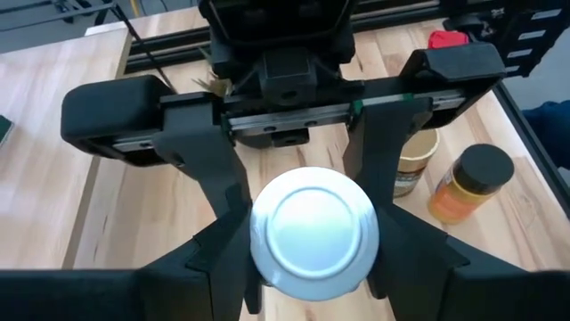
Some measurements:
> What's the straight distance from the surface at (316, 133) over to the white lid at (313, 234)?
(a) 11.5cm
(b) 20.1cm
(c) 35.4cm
(c) 35.4cm
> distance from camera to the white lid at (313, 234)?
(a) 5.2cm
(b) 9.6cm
(b) 9.6cm
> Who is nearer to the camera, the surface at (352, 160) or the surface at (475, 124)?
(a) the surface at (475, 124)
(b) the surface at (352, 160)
(b) the surface at (352, 160)
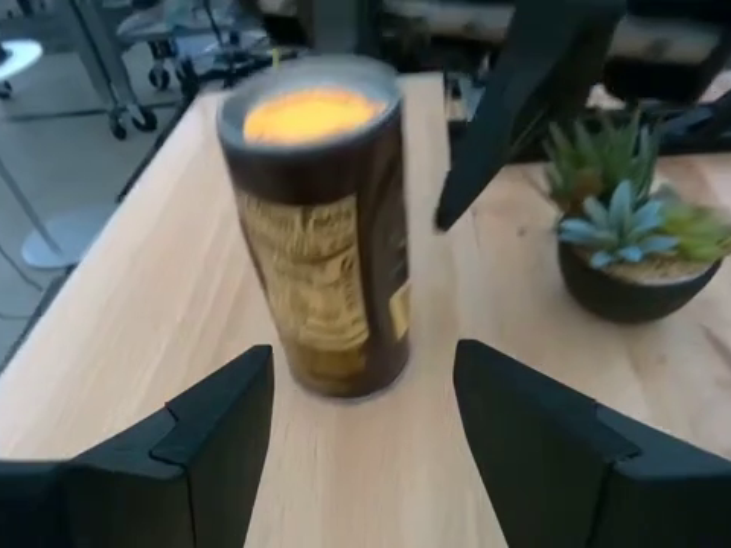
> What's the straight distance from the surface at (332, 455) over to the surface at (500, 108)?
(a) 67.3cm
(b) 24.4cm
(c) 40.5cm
(b) 24.4cm
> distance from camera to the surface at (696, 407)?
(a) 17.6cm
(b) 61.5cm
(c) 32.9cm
(c) 32.9cm
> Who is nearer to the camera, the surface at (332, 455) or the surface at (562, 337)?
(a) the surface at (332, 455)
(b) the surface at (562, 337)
(a) the surface at (332, 455)
